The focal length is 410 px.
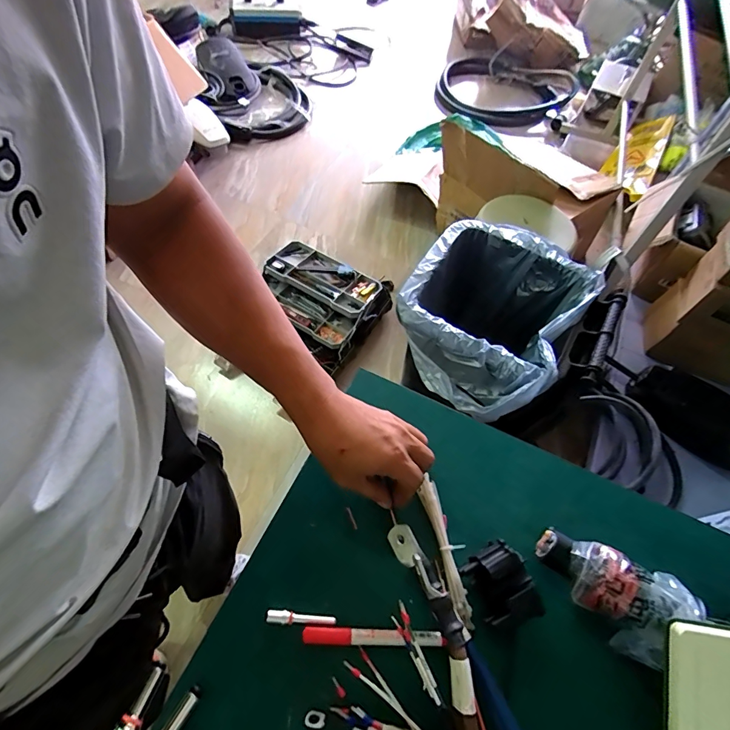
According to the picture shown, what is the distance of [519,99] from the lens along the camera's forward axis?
2.286 m

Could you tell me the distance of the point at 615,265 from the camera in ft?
3.743

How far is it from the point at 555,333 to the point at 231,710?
0.851m

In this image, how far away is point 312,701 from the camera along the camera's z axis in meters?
0.322

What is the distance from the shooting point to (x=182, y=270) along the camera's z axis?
0.318m

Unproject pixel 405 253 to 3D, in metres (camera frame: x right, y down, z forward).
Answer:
(0.168, -0.457, 1.696)

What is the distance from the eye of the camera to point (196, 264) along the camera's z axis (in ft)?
1.057

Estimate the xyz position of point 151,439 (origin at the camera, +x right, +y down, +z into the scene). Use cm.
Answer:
(-15.6, 5.5, 30.3)

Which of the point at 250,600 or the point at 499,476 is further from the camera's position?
the point at 499,476

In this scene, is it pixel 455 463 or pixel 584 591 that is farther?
pixel 455 463

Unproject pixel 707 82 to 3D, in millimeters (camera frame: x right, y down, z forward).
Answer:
(1344, -1108, 1623)

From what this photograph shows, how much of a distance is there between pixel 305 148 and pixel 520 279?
4.873 feet

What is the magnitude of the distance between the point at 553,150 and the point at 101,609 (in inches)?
82.00

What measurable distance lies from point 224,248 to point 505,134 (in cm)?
232.2

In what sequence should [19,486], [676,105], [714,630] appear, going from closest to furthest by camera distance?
[19,486], [714,630], [676,105]

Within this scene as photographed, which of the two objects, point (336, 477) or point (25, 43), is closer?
point (25, 43)

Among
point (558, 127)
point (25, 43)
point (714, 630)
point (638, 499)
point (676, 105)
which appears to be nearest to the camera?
point (25, 43)

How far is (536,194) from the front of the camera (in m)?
1.207

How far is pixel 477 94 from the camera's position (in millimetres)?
2427

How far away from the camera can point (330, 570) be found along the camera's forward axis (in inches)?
14.66

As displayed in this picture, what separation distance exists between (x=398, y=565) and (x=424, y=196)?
1.610m

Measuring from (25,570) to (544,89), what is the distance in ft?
9.548

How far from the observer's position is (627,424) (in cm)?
117.1
